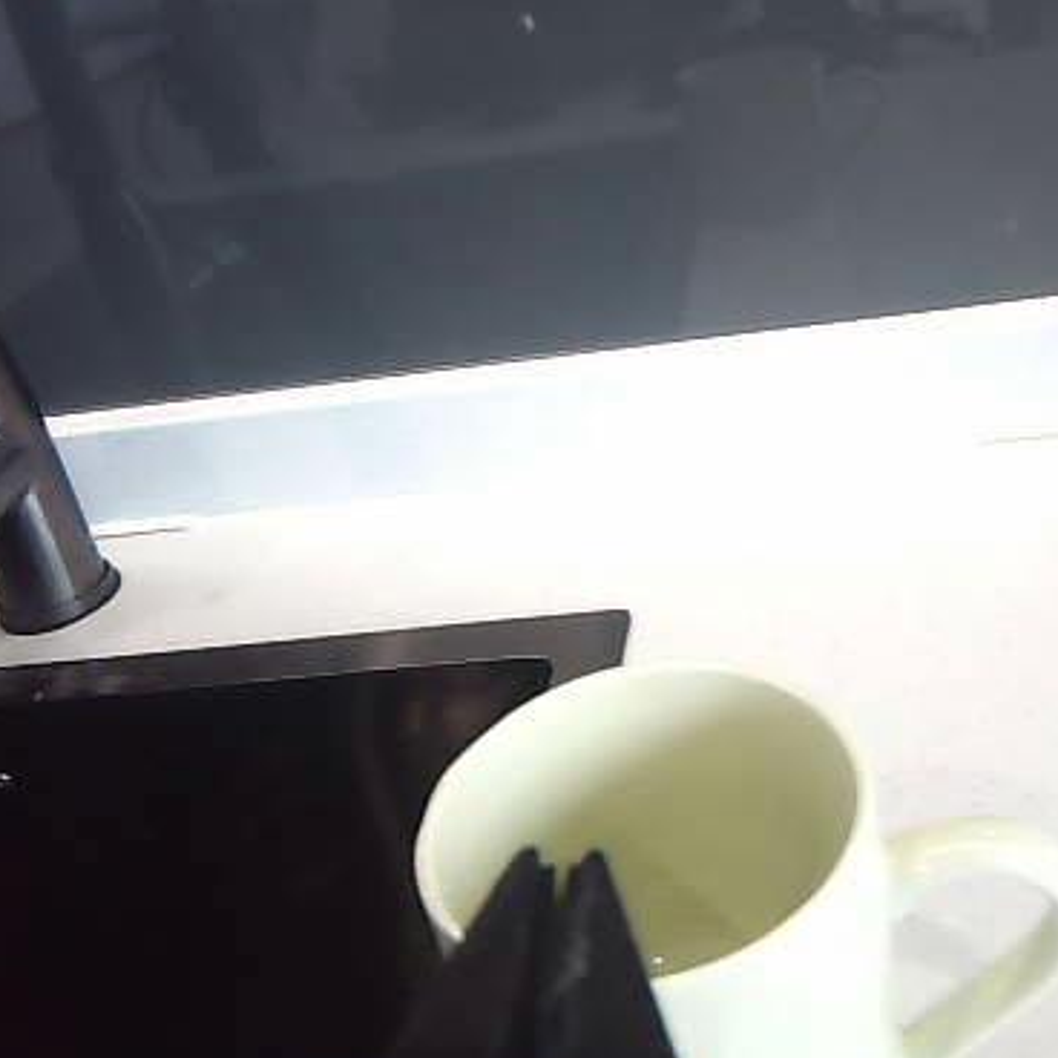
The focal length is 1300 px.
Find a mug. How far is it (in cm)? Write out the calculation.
Location: (720, 792)
Edges: (478, 740), (991, 1031)
Size in pixels = sqrt((991 - 478)^2 + (1031 - 740)^2) = 590 px
Real size: about 12.0 cm
Distance from the camera = focal length * real size / size in pixels = 1300 * 12.0 / 590 = 26.4 cm
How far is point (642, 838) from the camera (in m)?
0.296
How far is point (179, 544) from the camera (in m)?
0.583
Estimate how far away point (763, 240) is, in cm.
54.3
